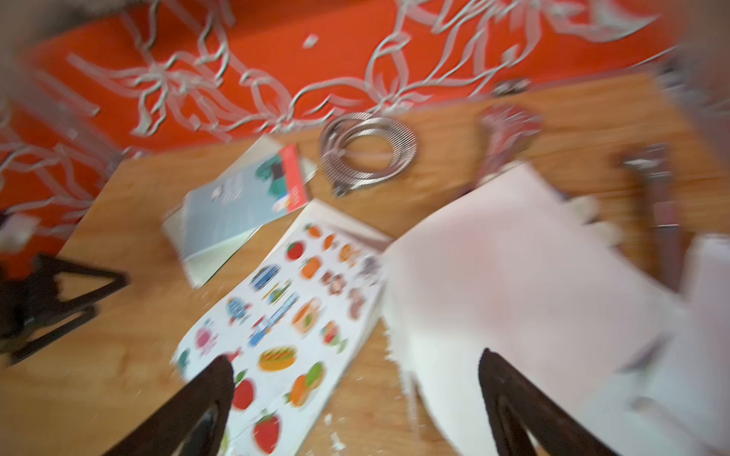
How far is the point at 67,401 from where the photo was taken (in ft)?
1.193

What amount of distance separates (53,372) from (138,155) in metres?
0.493

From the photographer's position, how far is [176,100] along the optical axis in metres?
0.548

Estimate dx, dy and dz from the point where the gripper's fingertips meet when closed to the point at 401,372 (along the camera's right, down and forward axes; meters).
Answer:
(0.047, 0.103, 0.185)

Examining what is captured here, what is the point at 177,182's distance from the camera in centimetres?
56.4

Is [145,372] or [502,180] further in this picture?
[145,372]

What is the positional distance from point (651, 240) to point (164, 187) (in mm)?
814

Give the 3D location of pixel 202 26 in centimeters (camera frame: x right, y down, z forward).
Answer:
(-26.2, -30.9, 43.1)

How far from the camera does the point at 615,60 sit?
423 millimetres

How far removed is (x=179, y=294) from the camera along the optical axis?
408 mm

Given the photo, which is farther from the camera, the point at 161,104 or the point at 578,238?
the point at 161,104

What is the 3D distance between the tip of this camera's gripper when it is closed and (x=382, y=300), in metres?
0.234

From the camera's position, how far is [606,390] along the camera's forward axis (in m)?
0.226

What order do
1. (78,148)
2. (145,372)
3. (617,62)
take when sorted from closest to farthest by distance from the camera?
1. (145,372)
2. (617,62)
3. (78,148)

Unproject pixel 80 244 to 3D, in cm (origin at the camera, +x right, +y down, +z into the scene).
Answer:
(-58.8, 4.3, 54.0)

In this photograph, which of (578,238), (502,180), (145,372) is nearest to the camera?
(578,238)

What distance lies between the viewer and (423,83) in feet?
1.580

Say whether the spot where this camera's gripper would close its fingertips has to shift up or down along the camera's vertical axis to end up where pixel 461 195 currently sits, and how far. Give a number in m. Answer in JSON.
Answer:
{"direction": "up", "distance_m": 0.088}

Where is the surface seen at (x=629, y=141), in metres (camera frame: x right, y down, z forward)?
(0.374, -0.105, 0.350)

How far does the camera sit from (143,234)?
19.89 inches

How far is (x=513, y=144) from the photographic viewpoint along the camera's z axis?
0.378 m

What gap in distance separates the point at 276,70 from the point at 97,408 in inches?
21.98

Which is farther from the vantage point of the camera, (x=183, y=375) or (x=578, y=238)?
(x=183, y=375)

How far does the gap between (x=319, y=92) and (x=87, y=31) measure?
0.413 meters

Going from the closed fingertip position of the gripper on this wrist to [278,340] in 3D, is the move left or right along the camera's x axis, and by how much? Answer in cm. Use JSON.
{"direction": "left", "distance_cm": 10.4}

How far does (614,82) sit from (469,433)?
1.740 ft

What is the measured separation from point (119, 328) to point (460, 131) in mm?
632
